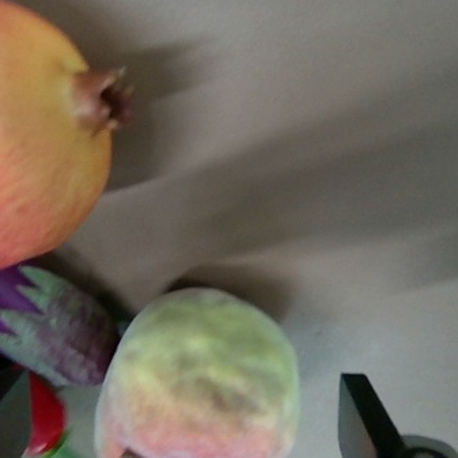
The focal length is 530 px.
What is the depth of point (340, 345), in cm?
22.9
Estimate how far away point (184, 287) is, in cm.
22.3
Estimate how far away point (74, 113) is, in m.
0.136
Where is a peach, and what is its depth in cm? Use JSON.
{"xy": [197, 409], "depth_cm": 16.6}
